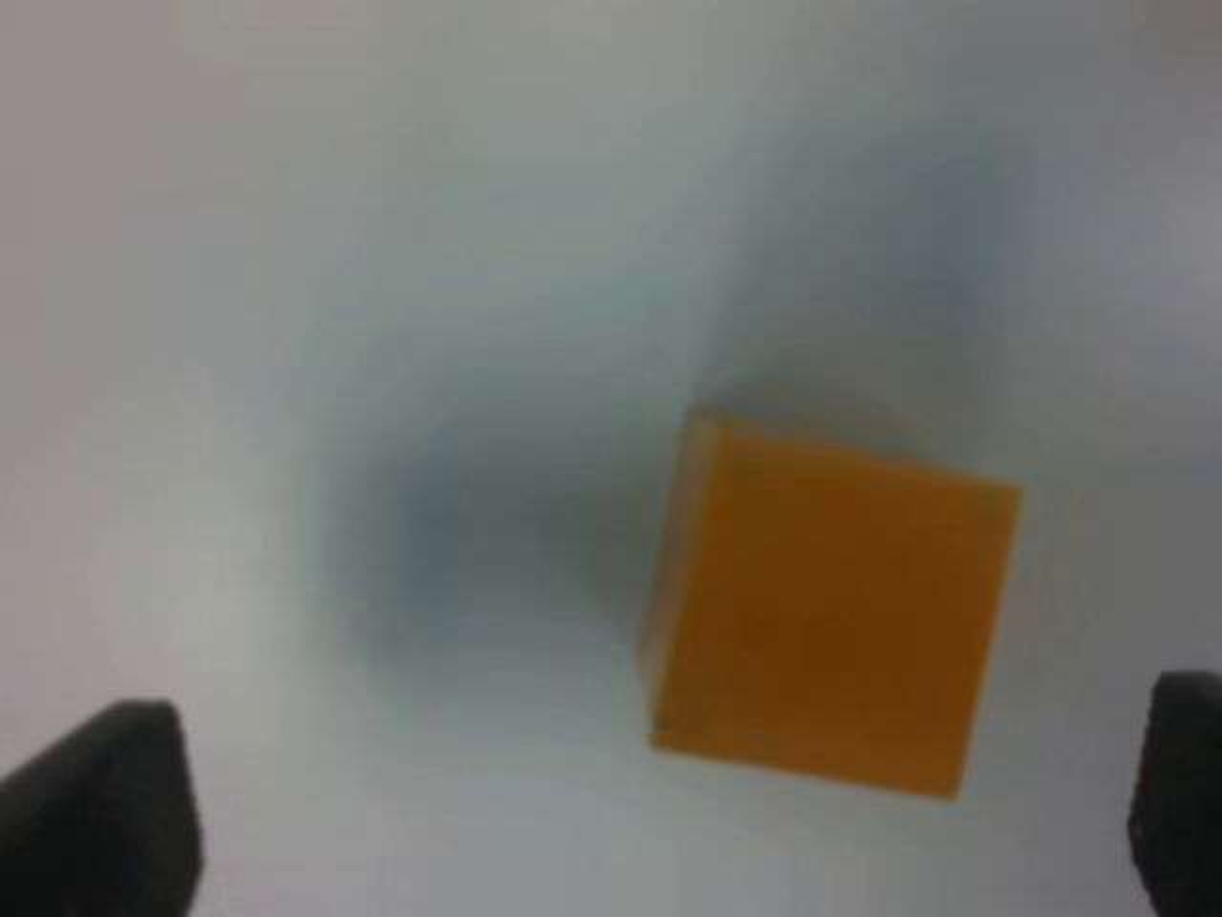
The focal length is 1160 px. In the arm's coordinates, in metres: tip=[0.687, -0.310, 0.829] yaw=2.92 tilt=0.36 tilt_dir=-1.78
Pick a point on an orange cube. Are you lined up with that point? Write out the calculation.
Orange cube: pixel (833, 614)
Where the gripper would land: (617, 627)
Gap right in the picture ≈ 0.024 m
Gap up in the picture ≈ 0.010 m
Picture right, in the arm's axes = (cos(yaw), sin(yaw)) = (cos(2.92), sin(2.92)) = (-0.976, 0.220)
Picture up, in the arm's axes = (-sin(yaw), cos(yaw)) = (-0.220, -0.976)
Move = gap right · picture right + gap up · picture up = 0.024 · (-0.976, 0.220) + 0.010 · (-0.220, -0.976) = (-0.026, -0.004) m
Target = tip + move = (0.687, -0.310) + (-0.026, -0.004) = (0.661, -0.314) m
Length of the move = √((-0.026)² + (-0.004)²) = 0.026 m
Lined up (within 0.02 m)? 0.026 ≥ 0.02, so no
